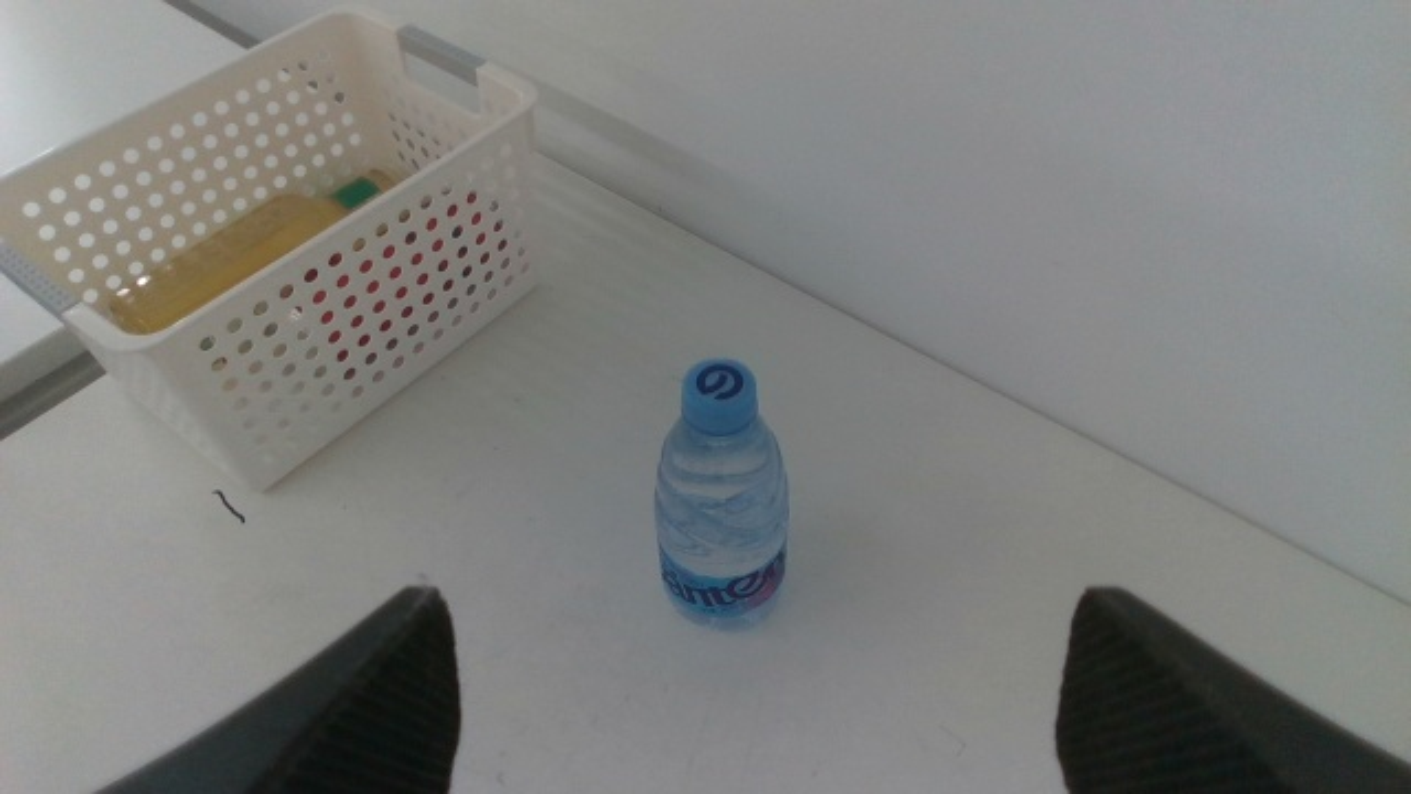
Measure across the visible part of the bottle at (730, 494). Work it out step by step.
Actual size ≈ 5.8 cm
Edge pixels: (655, 494), (785, 494)
Apparent size = 785 - 655 = 130 px
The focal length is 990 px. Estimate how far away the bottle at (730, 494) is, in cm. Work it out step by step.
Distance = focal length · actual size / apparent size = 990 · 5.8 / 130 = 44.2 cm
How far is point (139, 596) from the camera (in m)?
0.521
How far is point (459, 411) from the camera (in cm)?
60.5
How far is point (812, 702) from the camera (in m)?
0.482
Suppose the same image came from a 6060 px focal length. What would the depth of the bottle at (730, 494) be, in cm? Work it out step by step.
Distance = focal length · actual size / apparent size = 6060 · 5.8 / 130 = 270.4 cm
